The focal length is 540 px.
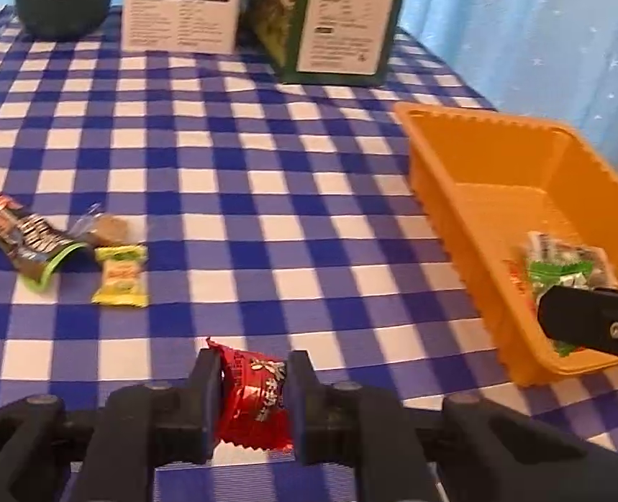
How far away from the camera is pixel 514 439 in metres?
0.085

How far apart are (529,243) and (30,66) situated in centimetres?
52.9

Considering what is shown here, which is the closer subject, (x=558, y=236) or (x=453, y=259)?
(x=453, y=259)

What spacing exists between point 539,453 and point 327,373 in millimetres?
231

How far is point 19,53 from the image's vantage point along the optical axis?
0.528 metres

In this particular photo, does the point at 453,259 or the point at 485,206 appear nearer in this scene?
the point at 453,259

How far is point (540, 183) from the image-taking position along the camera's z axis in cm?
50.9

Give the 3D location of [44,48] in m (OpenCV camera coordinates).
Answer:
(-0.308, -0.239, 0.546)

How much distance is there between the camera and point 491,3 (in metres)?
0.833

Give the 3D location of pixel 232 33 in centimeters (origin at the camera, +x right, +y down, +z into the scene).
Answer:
(-8.7, -25.5, 58.9)

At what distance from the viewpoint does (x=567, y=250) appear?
15.88 inches

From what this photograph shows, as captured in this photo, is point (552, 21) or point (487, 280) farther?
point (552, 21)

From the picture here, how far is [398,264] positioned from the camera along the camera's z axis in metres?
0.389

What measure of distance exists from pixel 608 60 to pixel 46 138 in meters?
0.956

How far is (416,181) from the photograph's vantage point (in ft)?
1.465

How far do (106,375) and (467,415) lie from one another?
0.757ft

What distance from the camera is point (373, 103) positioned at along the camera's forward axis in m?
0.568

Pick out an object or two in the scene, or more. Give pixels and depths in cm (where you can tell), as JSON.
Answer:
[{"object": "orange tray", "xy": [437, 158]}, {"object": "table", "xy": [272, 180], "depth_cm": 43.2}, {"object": "red-wrapped candy", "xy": [254, 395], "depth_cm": 13.4}, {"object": "small brown clear-wrapped sweet", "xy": [106, 228]}, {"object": "yellow candy", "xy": [122, 277], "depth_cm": 31.1}]
